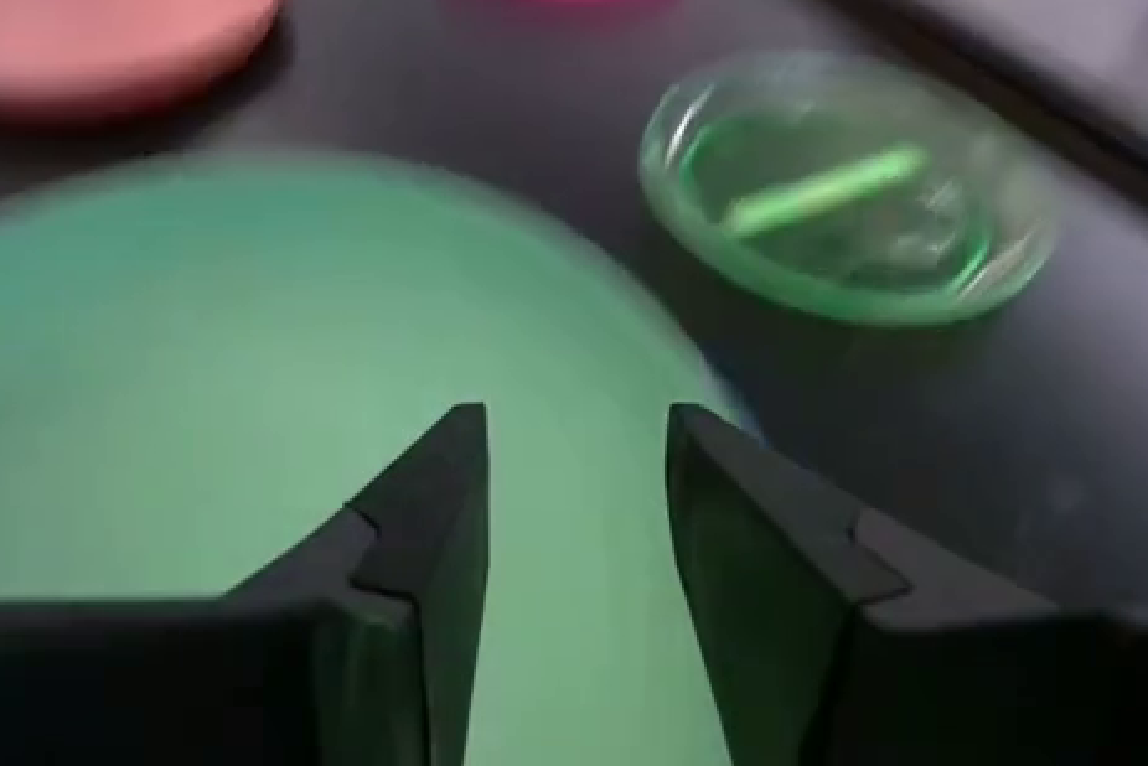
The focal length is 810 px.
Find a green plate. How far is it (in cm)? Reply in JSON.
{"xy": [23, 422], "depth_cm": 22.2}
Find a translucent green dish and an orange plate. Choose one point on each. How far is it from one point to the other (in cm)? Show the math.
Translucent green dish: pixel (844, 184), depth ≈ 32.9 cm
Orange plate: pixel (68, 8), depth ≈ 40.9 cm
Gap in the image plane ≈ 37.7 cm
Depth gap = 40.9 − 32.9 = 8.0 cm
Distance = √(gap in the image plane² + depth gap²) = √(37.7² + 8.0²) = 38.5 cm
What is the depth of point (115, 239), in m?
0.24
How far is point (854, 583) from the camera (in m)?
0.06
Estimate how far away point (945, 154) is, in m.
0.35
